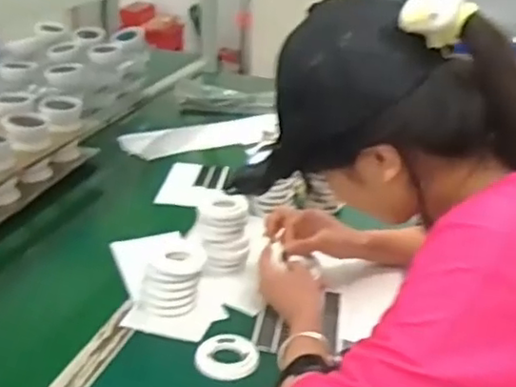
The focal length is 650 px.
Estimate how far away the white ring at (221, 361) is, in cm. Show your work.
Endpoints: (193, 358), (259, 358)
Physical size ≈ 8.1 cm
Size in the image = 259 − 193 = 66 px
Distance = focal length × physical size ÷ size in the image = 650 × 8.1 ÷ 66 = 79.8 cm
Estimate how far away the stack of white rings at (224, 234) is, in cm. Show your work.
Endpoints: (222, 195), (221, 275)
Physical size ≈ 11.7 cm
Size in the image = √((222 − 221)² + (275 − 195)²) = 80 px
Distance = focal length × physical size ÷ size in the image = 650 × 11.7 ÷ 80 = 95.1 cm
